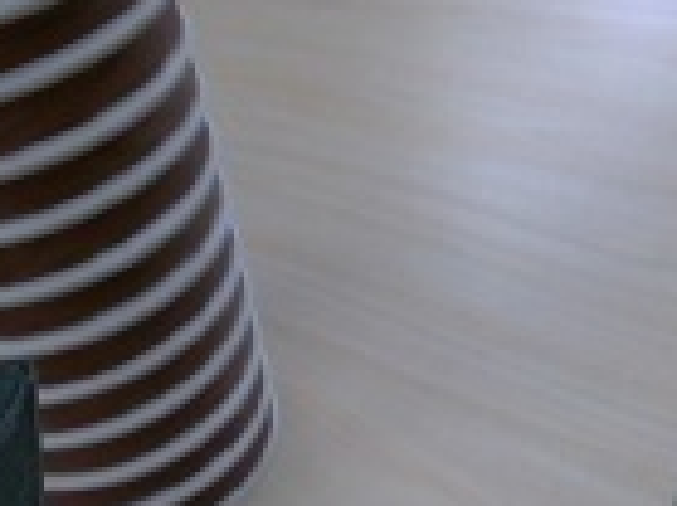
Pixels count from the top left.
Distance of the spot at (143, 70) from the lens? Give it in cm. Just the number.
21.5
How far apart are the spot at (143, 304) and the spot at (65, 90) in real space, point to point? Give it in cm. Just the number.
5.0
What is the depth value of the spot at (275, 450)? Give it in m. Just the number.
0.289
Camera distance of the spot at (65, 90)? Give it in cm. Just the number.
20.3
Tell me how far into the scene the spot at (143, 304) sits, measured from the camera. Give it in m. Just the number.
0.229
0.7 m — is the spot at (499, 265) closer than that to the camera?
Yes.
